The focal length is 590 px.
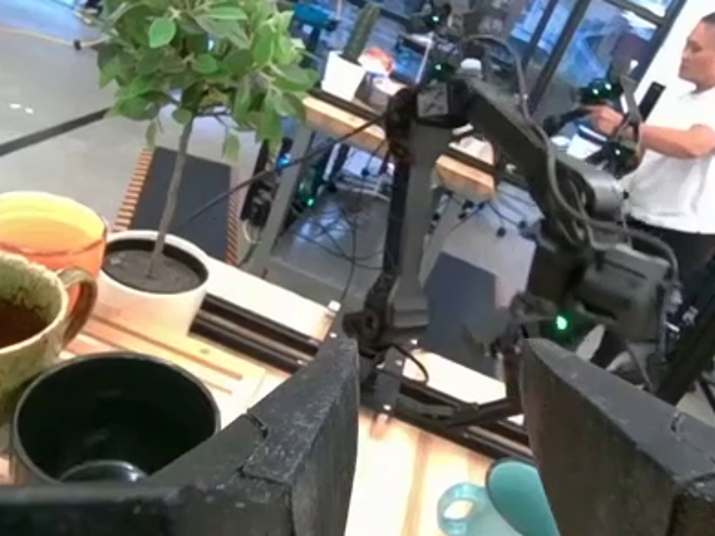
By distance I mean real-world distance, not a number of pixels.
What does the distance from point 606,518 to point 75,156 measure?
137.52 inches

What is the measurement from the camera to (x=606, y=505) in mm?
72

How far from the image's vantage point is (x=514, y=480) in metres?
0.685

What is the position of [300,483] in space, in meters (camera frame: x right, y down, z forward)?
(-0.006, 0.023, 0.062)

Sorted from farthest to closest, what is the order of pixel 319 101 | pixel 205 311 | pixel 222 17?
1. pixel 319 101
2. pixel 205 311
3. pixel 222 17

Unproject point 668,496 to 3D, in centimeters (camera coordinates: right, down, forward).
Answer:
(3.2, 2.3, 5.9)

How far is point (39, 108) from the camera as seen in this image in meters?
3.480

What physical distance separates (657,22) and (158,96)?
4.680 m

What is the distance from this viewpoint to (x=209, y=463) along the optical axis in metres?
0.063

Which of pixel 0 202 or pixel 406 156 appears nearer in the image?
pixel 0 202

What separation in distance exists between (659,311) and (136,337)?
0.489 metres

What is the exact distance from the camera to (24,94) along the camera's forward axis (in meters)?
3.580

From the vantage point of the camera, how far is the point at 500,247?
179.12 inches

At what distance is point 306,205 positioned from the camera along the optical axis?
3418 mm

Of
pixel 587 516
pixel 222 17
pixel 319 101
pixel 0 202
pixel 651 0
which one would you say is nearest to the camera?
pixel 587 516

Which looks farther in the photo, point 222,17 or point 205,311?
point 205,311

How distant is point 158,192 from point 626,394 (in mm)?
3123

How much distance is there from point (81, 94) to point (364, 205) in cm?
201.2

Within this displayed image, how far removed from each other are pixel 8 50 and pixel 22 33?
19.35 inches

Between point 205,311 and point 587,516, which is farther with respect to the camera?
point 205,311

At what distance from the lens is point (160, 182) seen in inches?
122.37

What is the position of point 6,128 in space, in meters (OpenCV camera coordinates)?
(-1.816, -0.721, 3.134)

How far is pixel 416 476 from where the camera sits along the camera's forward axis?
783mm
